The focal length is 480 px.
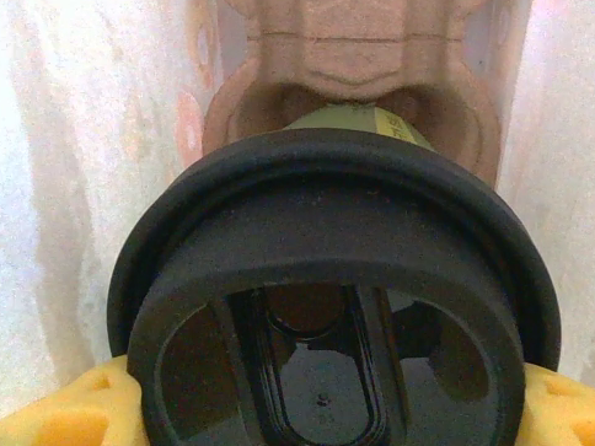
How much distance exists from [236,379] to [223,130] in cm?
11.0

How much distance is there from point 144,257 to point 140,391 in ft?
0.075

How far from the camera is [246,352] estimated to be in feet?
0.258

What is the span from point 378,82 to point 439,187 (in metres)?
0.090

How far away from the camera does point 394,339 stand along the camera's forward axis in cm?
7.4

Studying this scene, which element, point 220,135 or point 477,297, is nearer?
point 477,297

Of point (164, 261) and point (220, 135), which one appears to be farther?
point (220, 135)

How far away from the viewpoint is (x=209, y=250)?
7.3cm

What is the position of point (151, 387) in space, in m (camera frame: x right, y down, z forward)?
(-0.023, 0.027, 0.080)

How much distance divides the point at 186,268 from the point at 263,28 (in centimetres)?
11.0

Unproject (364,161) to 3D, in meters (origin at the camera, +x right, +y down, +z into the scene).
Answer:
(0.011, -0.010, 0.077)

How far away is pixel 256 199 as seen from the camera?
79 mm

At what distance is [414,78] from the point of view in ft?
0.515

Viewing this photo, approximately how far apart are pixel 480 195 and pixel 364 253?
2.5 centimetres

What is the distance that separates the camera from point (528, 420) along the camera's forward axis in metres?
0.071

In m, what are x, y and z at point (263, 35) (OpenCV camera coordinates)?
(-0.011, -0.062, 0.157)

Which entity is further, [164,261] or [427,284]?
[164,261]

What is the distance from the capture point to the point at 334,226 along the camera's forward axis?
0.231ft

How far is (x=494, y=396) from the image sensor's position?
7.4cm

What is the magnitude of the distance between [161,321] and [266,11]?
11.6 centimetres

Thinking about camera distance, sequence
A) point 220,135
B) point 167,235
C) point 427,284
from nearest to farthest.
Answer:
point 427,284, point 167,235, point 220,135

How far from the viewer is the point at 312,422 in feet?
0.275

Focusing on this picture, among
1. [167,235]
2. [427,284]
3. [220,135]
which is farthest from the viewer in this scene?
[220,135]
